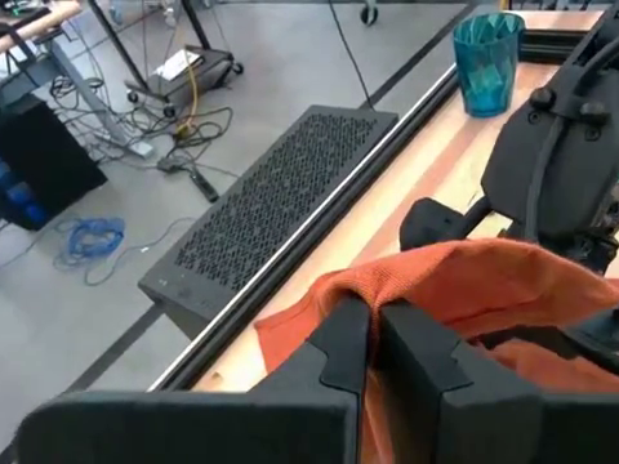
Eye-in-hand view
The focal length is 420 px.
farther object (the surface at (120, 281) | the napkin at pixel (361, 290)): surface at (120, 281)
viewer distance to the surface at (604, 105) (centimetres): 17
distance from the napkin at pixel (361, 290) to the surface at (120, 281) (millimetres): 1802
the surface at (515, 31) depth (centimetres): 51
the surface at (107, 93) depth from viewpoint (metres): 2.88
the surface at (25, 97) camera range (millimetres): 2040
